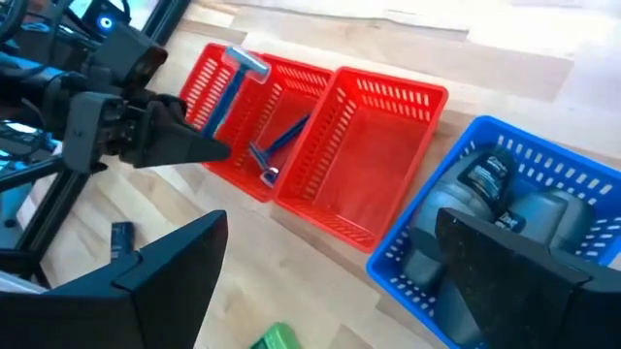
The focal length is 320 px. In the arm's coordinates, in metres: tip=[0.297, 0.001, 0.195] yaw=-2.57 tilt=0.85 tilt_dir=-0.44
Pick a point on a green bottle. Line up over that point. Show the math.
Green bottle: pixel (278, 333)
Spot straight below the gripper: (424, 253)
Error right in the picture: about -0.151 m
Error up in the picture: about -0.065 m
Picture right, in the arm's axes = (cos(yaw), sin(yaw)) = (cos(-2.57), sin(-2.57)) = (-0.841, -0.541)
Picture up, in the arm's axes = (-sin(yaw), cos(yaw)) = (0.541, -0.841)
Move = error right * picture right + error up * picture up = -0.151 * (-0.841, -0.541) + (-0.065) * (0.541, -0.841) = (0.092, 0.136) m
Goal = tip + move = (0.297, 0.001) + (0.092, 0.136) = (0.389, 0.137) m
Length of the move = sqrt(0.092^2 + 0.136^2) = 0.164 m
Lined up before moving (within 0.02 m)? 0.164 >= 0.02, so no
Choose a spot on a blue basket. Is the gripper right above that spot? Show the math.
Blue basket: pixel (553, 168)
Spot straight below the gripper: (424, 253)
Error right in the picture: about 0.089 m
Error up in the picture: about 0.059 m
Picture right, in the arm's axes = (cos(yaw), sin(yaw)) = (cos(-2.57), sin(-2.57)) = (-0.841, -0.541)
Picture up, in the arm's axes = (-sin(yaw), cos(yaw)) = (0.541, -0.841)
Move = error right * picture right + error up * picture up = 0.089 * (-0.841, -0.541) + 0.059 * (0.541, -0.841) = (-0.043, -0.098) m
Goal = tip + move = (0.297, 0.001) + (-0.043, -0.098) = (0.254, -0.097) m
Length of the move = sqrt((-0.043)^2 + (-0.098)^2) = 0.107 m
Lined up (within 0.02 m)? 0.107 >= 0.02, so no
